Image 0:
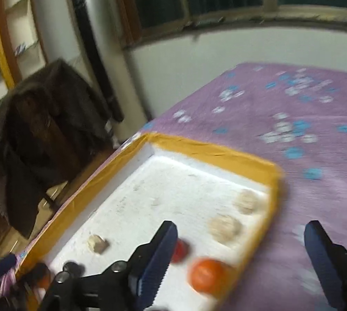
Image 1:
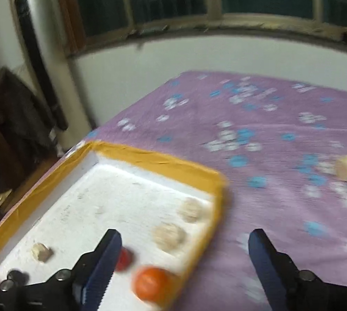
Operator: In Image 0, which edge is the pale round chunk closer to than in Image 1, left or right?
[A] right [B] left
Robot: [A] right
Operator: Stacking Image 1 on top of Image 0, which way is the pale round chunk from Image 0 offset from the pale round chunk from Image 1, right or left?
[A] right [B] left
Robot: [A] right
